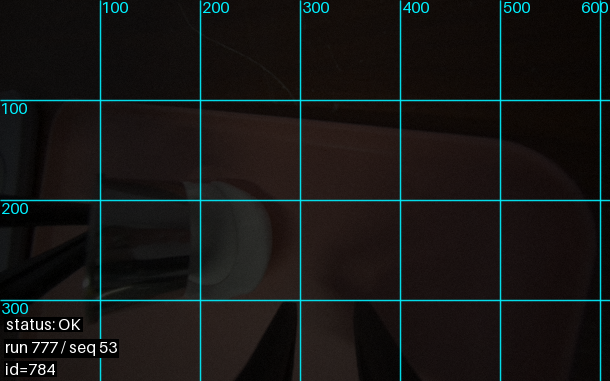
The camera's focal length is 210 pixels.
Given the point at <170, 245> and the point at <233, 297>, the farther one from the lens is the point at <233, 297>.
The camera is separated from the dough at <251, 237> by 120 mm.
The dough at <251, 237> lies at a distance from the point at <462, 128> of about 118 mm.
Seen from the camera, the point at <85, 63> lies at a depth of 212 mm.
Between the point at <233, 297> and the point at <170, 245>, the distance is 55 mm.
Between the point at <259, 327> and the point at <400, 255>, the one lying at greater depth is the point at <259, 327>.
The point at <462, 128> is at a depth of 101 mm.
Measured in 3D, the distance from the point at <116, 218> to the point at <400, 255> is 127 mm.
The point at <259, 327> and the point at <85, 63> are 290 mm apart.
